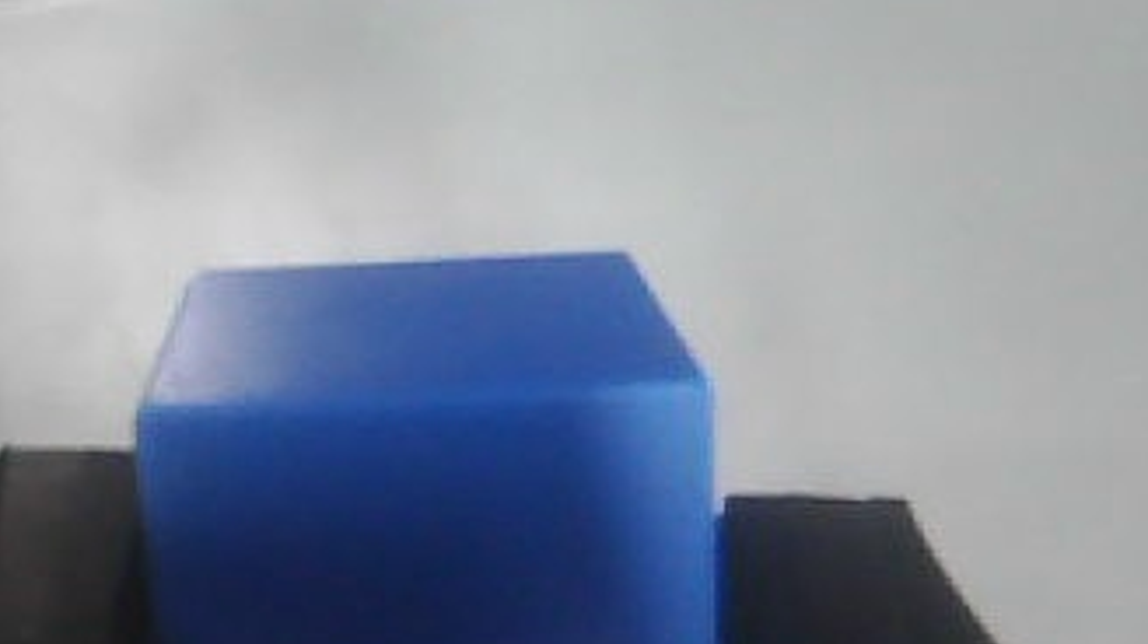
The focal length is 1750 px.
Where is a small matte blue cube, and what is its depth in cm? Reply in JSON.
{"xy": [428, 474], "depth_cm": 10.1}
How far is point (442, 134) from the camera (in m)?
0.258
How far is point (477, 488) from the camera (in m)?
0.101
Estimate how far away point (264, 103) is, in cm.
25.5
